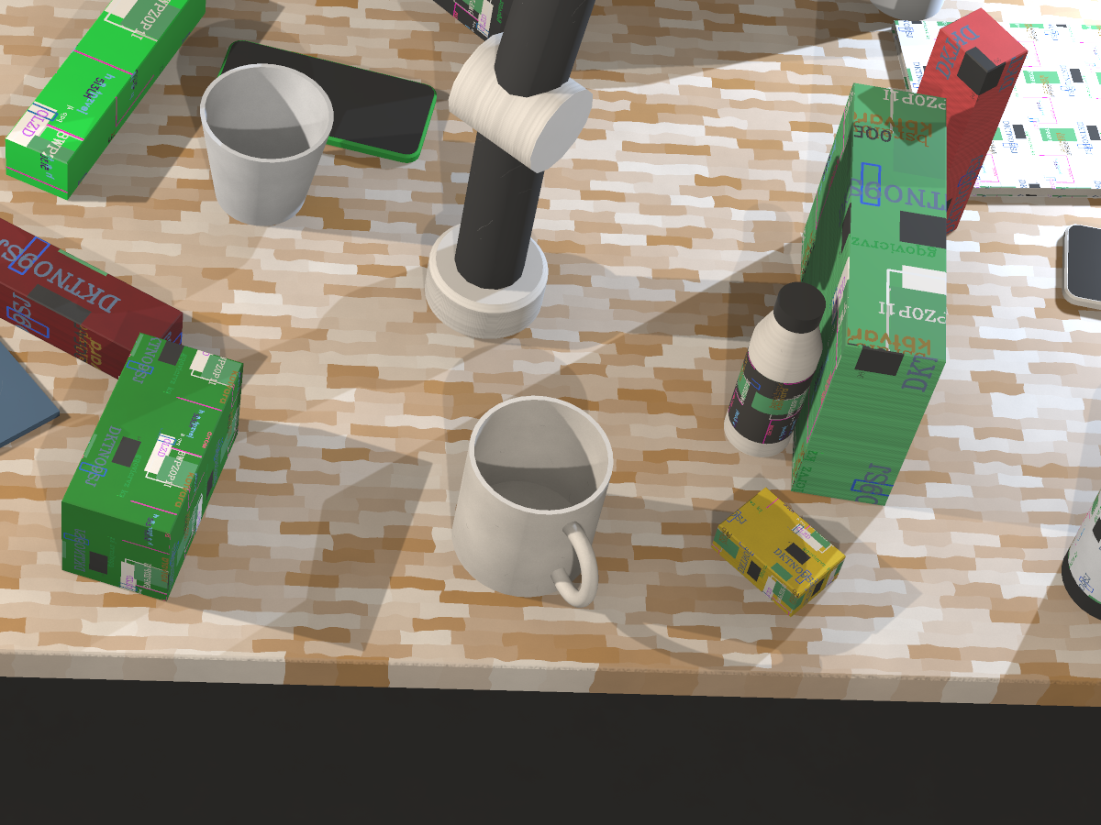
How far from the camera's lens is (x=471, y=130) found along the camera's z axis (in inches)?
73.70

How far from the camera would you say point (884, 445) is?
1.679 meters

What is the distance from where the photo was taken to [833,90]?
1945mm

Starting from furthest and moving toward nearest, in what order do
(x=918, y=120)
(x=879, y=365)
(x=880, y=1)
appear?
(x=880, y=1), (x=918, y=120), (x=879, y=365)

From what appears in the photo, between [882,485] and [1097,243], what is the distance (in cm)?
29.1

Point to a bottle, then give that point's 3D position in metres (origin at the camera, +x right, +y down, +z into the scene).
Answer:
(776, 372), at (0.140, -0.025, 1.669)

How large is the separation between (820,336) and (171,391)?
1.309 feet

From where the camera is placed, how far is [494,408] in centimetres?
162.0

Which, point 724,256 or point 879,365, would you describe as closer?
point 879,365

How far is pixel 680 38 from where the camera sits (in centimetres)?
195.4

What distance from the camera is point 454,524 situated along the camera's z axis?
5.440ft

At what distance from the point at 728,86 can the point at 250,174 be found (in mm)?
382

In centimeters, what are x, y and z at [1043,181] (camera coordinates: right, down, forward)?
(34.8, -16.3, 190.7)

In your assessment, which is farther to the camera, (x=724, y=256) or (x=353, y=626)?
(x=724, y=256)

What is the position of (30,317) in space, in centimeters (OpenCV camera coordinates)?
(-32.7, -6.0, 170.1)

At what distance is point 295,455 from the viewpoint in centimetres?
168.9

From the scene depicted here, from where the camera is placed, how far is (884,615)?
1680mm

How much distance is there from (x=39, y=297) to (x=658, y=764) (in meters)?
1.138
